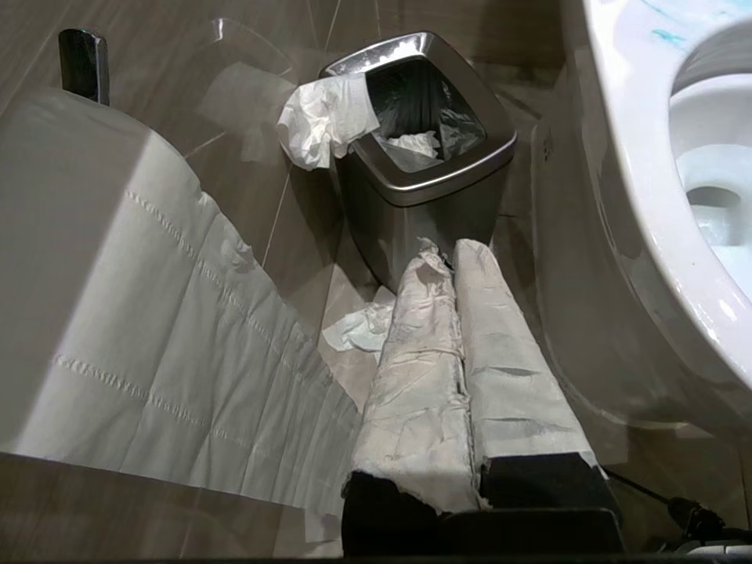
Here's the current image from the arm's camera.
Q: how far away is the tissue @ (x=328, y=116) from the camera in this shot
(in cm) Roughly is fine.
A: That's 56 centimeters.
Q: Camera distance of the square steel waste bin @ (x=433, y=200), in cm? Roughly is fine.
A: 55 centimeters or so.
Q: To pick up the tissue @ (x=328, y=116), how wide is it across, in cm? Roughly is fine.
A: About 10 centimeters, judging by the image.
